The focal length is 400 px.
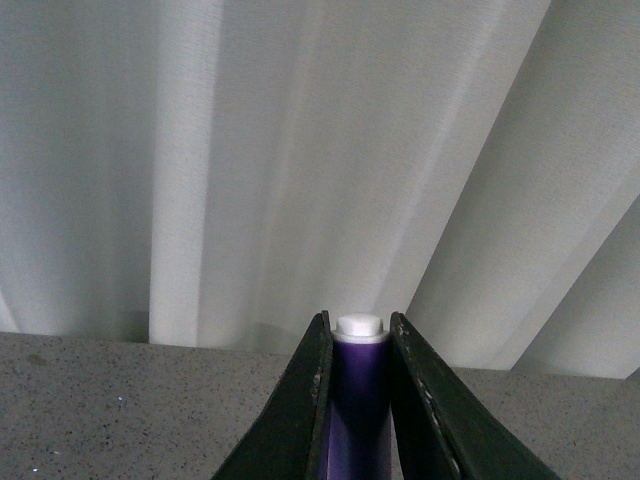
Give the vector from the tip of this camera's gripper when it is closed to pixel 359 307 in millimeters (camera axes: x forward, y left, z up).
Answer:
(271, -28, -36)

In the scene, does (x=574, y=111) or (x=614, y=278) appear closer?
(x=574, y=111)

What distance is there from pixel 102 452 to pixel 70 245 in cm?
15.7

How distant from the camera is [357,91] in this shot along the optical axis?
0.300 metres

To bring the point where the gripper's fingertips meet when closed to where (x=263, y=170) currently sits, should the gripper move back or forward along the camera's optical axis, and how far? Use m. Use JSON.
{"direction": "forward", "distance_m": 0.195}

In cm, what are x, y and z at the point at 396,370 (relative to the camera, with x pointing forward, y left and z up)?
(9.1, -1.7, -2.8)

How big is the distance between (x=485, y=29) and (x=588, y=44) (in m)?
0.096

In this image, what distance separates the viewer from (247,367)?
1.220ft

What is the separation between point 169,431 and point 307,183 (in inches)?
8.77

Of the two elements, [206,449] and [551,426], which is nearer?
[206,449]

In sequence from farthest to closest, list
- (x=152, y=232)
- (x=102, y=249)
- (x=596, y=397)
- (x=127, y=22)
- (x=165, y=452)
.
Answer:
(x=596, y=397), (x=102, y=249), (x=152, y=232), (x=165, y=452), (x=127, y=22)

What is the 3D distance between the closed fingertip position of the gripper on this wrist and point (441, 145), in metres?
0.219

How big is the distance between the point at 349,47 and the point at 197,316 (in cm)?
25.0

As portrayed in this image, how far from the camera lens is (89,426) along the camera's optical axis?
28.7 cm

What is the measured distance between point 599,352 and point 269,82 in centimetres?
48.8

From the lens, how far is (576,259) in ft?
1.153

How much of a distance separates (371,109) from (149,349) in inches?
11.10

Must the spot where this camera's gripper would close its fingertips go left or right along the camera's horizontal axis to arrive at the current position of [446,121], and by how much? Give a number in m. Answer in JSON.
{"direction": "right", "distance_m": 0.079}

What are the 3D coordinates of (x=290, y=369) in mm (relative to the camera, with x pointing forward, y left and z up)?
(76, 6, -24)

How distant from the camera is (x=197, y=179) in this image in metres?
0.270

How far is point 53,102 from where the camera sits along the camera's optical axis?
0.856ft

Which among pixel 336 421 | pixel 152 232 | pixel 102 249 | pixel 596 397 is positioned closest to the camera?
pixel 336 421

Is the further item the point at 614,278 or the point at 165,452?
the point at 614,278

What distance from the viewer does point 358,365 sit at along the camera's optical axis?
3.42 inches

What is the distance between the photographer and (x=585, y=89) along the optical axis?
0.291m

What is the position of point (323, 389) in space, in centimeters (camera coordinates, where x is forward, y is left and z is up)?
(7.2, -0.1, -2.6)

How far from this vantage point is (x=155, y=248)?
31.8 cm
